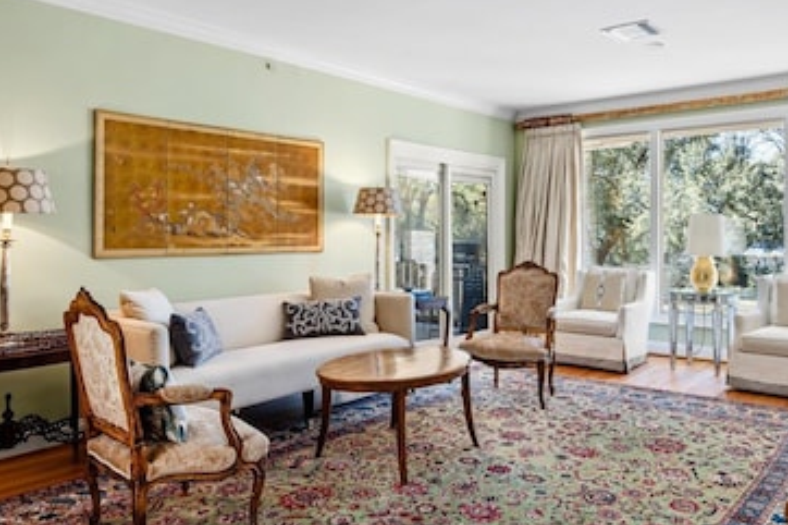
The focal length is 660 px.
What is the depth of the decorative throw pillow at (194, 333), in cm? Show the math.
Edge pixels: (195, 307), (194, 367)
Physical span ≈ 33.5 cm
Span in the image = sqrt((195 - 194)^2 + (367 - 307)^2) = 60 px
Depth = focal length * physical span / span in the image = 660 * 33.5 / 60 = 368.5 cm
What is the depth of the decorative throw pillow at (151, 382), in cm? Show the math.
Edge pixels: (151, 364), (168, 443)
Physical span ≈ 30.2 cm
Span in the image = sqrt((168 - 151)^2 + (443 - 364)^2) = 81 px
Depth = focal length * physical span / span in the image = 660 * 30.2 / 81 = 246.1 cm
